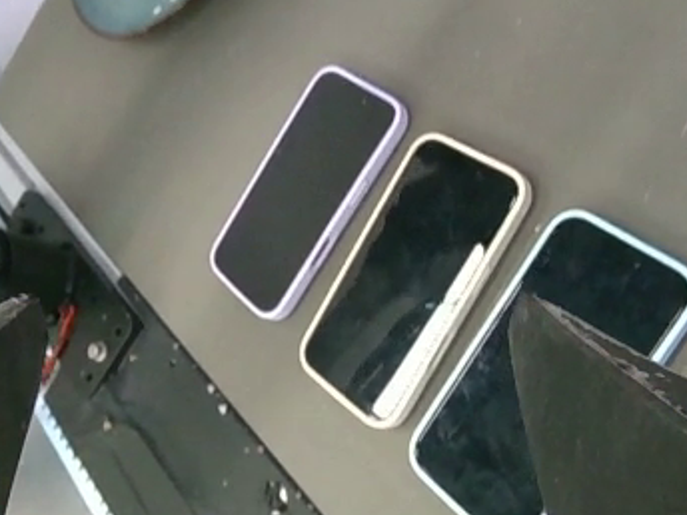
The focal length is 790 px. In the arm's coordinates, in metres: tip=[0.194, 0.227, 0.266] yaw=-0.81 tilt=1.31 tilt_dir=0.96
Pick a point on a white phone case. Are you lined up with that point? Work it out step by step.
White phone case: at (438, 336)
Where the gripper would land, going straight down: (630, 426)
Gap right in the image ≈ -0.084 m
Gap up in the image ≈ 0.048 m
Image right, in the arm's axes = (cos(yaw), sin(yaw)) = (cos(-0.81), sin(-0.81)) = (0.689, -0.724)
Image up, in the arm's axes = (-sin(yaw), cos(yaw)) = (0.724, 0.689)
Move = gap right × image right + gap up × image up = -0.084 × (0.689, -0.724) + 0.048 × (0.724, 0.689) = (-0.023, 0.094) m
New position = tip + move = (0.194, 0.227) + (-0.023, 0.094) = (0.171, 0.321) m
Distance to move = √((-0.023)² + 0.094²) = 0.097 m
Lined up (within 0.02 m)? 0.097 ≥ 0.02, so no
